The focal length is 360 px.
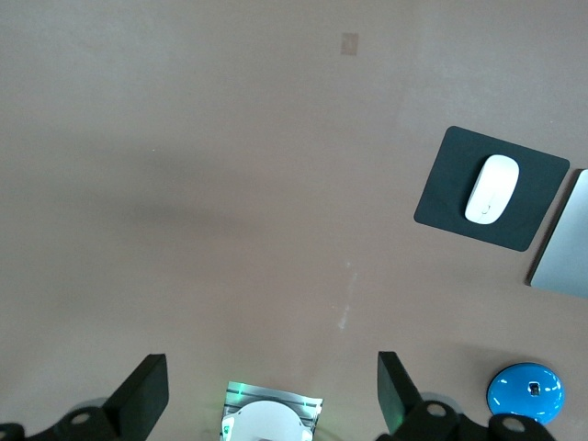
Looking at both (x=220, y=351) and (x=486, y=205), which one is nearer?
(x=486, y=205)

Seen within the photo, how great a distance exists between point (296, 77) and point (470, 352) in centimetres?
58.4

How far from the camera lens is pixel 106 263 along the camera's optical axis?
2.099 feet

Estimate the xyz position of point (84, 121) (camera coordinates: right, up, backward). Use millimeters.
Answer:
(-341, 165, -565)

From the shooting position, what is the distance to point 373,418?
2.375ft

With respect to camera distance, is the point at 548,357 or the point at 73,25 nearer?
the point at 73,25

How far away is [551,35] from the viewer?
506 mm

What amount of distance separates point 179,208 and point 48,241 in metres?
0.254

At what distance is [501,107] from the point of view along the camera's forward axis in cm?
53.8

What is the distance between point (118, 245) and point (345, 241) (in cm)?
40.0

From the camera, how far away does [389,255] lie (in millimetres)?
616

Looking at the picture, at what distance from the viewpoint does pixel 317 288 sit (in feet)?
2.098

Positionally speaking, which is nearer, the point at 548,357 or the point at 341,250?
the point at 341,250

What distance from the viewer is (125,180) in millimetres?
592

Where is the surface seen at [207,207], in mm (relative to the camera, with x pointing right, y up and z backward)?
(-151, 29, -601)

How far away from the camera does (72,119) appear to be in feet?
1.855

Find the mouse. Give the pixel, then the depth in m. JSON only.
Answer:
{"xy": [491, 188], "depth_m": 0.545}

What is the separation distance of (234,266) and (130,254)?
189mm
